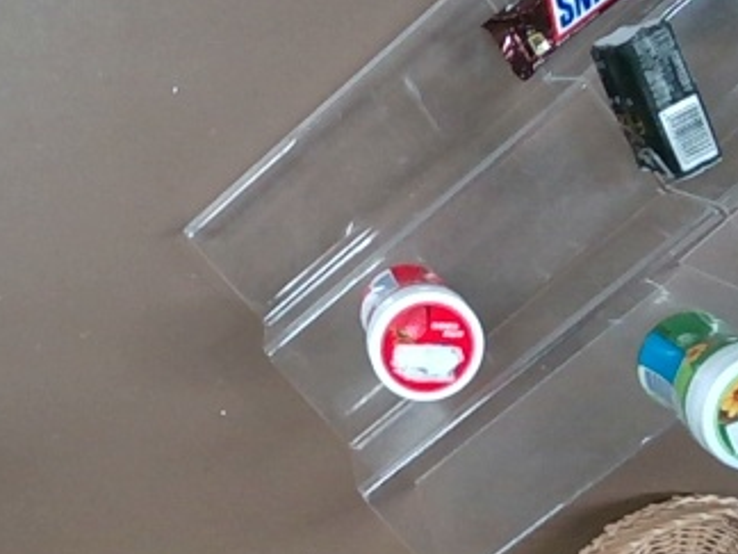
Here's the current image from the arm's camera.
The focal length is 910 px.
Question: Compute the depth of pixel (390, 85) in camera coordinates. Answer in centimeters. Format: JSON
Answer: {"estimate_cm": 56}

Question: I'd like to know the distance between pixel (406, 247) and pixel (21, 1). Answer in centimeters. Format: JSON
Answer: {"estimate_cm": 27}

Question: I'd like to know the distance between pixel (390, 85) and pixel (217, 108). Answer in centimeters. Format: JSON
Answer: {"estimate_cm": 11}

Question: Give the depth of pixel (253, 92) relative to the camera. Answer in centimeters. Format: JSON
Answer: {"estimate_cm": 56}

